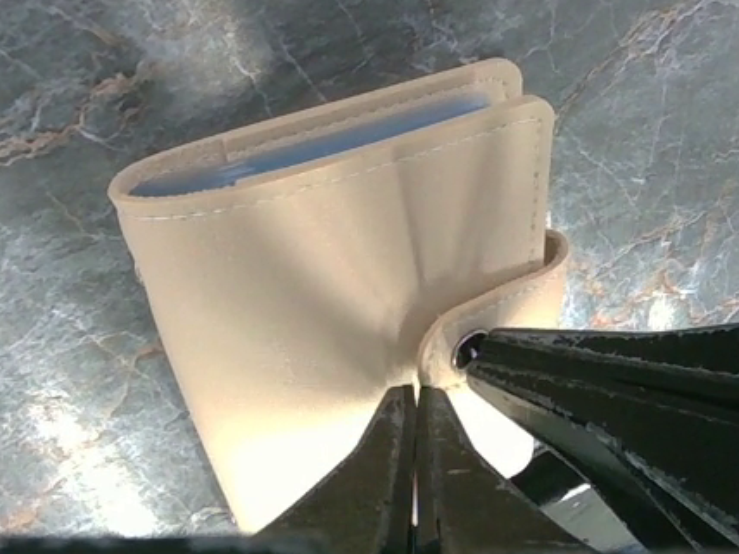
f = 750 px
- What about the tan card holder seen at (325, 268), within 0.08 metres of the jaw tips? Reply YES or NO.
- YES.
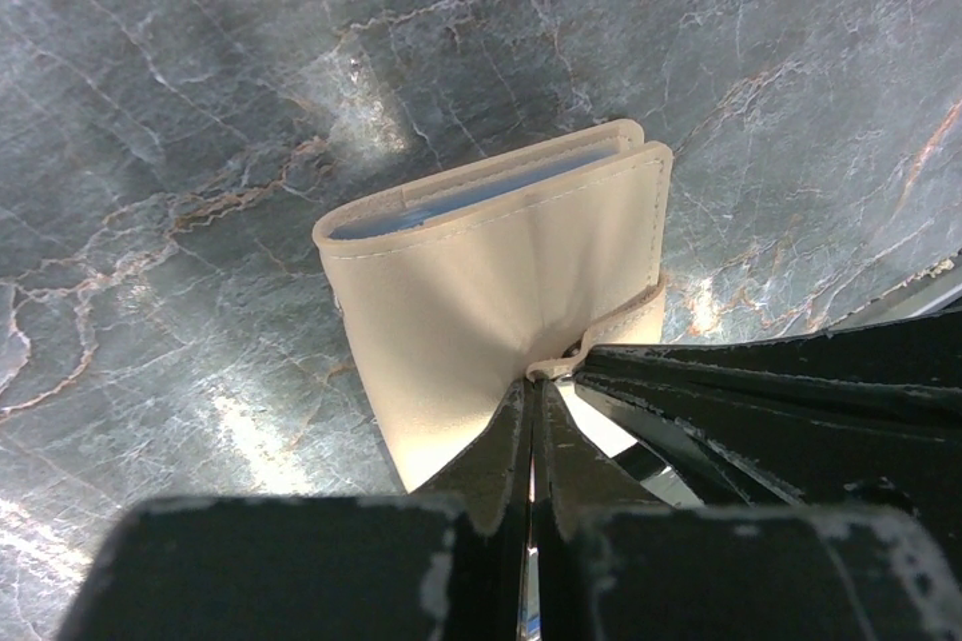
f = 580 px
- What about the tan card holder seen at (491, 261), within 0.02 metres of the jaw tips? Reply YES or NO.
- NO.
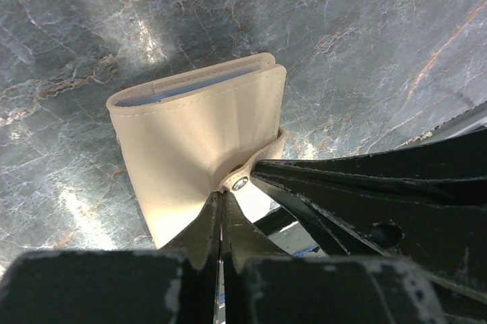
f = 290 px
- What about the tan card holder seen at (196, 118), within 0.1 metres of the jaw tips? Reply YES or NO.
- YES.
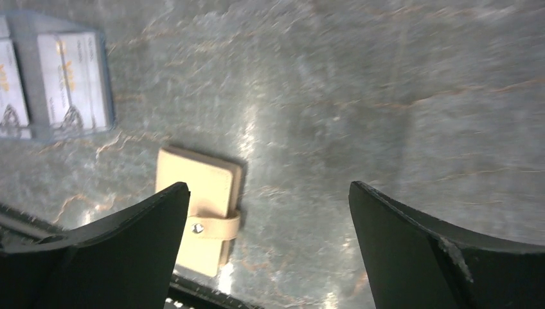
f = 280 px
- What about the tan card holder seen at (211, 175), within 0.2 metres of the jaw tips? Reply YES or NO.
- YES.
